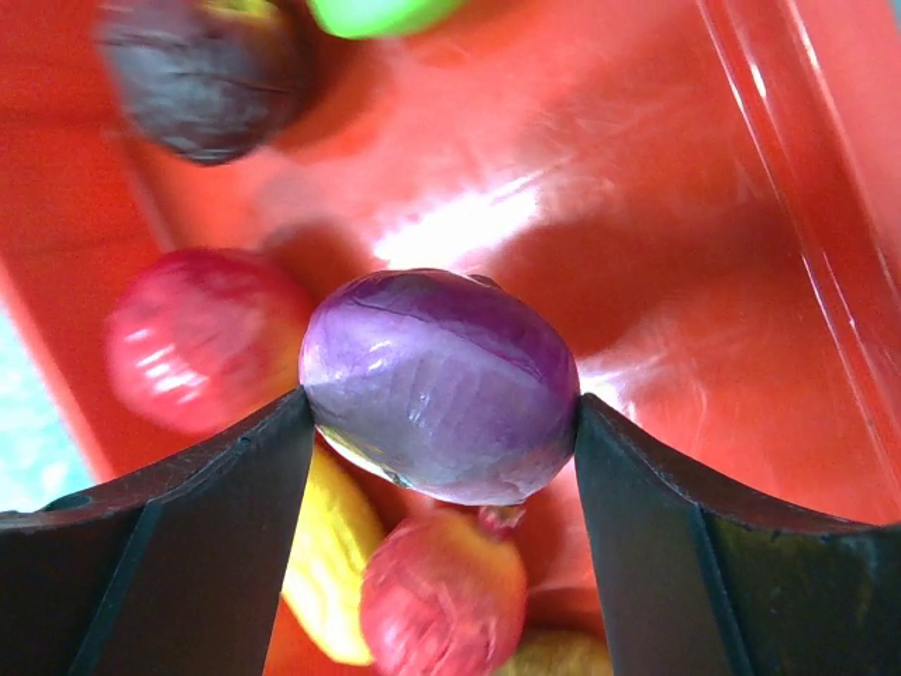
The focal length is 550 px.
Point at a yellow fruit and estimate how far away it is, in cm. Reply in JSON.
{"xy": [339, 534], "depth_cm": 23.9}
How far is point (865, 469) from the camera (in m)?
0.177
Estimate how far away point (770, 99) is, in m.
0.160
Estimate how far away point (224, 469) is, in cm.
9.2
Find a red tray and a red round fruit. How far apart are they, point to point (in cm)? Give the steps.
Red tray: pixel (670, 172), depth ≈ 17.6 cm
Red round fruit: pixel (204, 331), depth ≈ 19.4 cm
Offset across the image ≈ 16.5 cm
Depth offset = 19.4 − 17.6 = 1.8 cm
Distance = √(offset across the image² + depth offset²) = √(16.5² + 1.8²) = 16.6 cm
